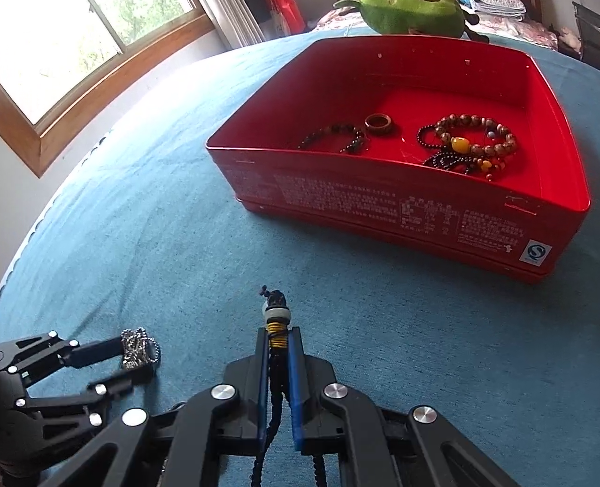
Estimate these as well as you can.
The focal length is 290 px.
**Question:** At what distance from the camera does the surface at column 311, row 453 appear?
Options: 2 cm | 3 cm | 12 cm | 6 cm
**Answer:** 6 cm

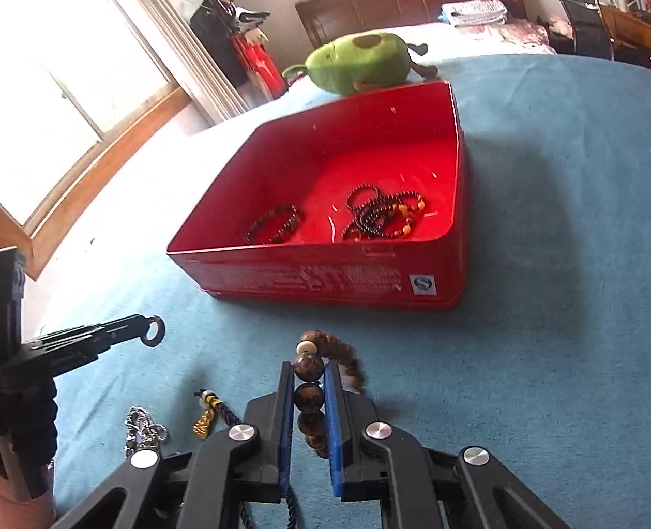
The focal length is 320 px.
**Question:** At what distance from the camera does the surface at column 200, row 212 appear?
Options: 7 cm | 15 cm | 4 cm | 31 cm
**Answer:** 31 cm

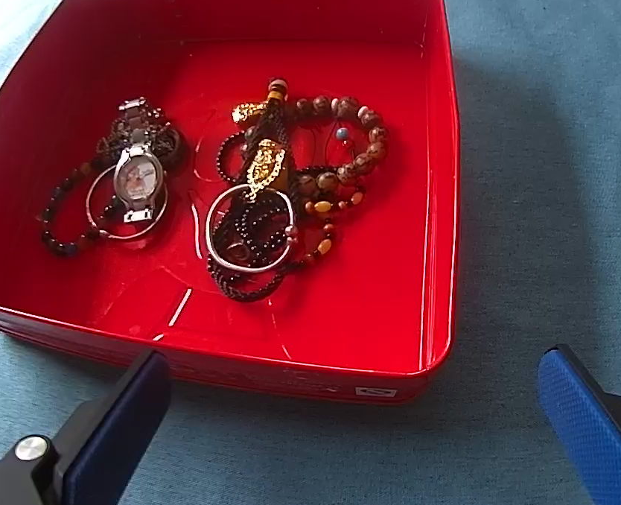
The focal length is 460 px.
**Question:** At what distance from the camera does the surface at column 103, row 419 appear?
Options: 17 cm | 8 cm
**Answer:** 8 cm

